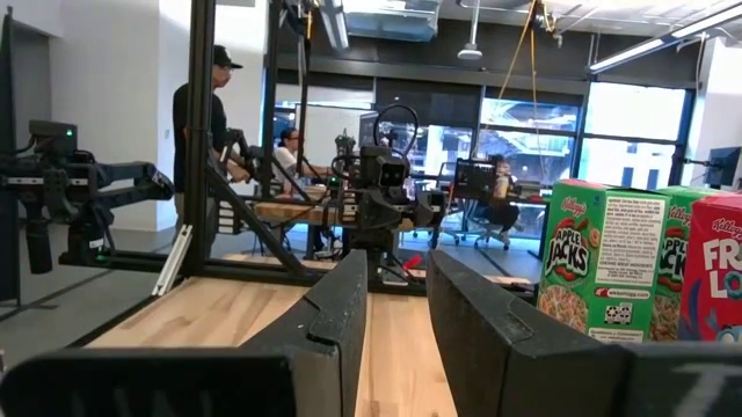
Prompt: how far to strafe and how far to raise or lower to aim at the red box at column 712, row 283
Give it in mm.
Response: 199 right, then 69 down

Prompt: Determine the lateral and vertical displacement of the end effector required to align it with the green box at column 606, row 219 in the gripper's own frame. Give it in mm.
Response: 136 right, then 33 down

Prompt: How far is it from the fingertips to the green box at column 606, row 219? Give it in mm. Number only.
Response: 185

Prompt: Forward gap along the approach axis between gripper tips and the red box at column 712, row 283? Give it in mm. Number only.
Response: 104

